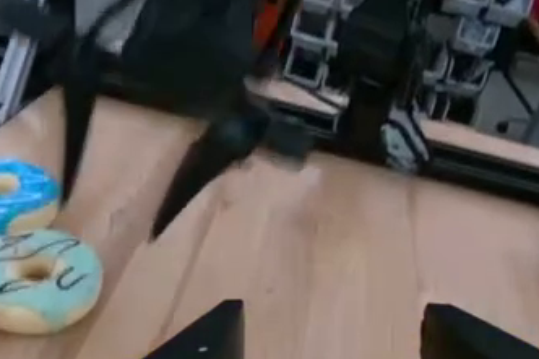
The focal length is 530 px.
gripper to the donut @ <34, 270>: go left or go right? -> left
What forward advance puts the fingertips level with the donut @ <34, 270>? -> ~0.213 m
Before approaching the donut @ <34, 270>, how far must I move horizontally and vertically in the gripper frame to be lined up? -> 0.170 m left, 0.087 m down
